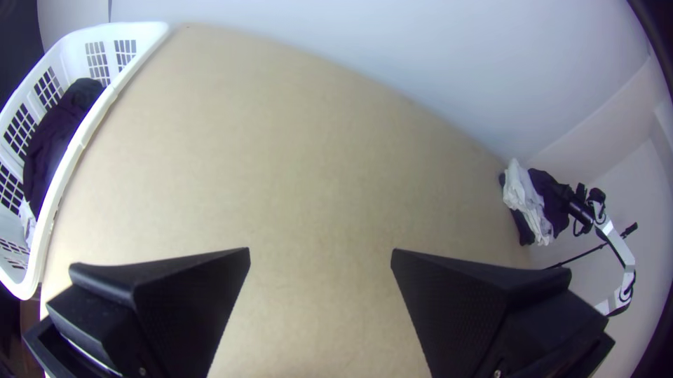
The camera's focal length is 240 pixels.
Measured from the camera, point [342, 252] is thirty-two centimetres away.
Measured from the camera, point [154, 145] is twenty-six centimetres away.
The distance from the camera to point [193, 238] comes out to twenty-four centimetres.
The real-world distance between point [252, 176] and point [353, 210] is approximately fifteen centimetres.
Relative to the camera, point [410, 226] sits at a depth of thirty-nine centimetres.
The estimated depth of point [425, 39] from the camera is fifty-one centimetres.
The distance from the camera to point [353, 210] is thirty-five centimetres.
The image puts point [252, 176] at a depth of thirty-one centimetres.
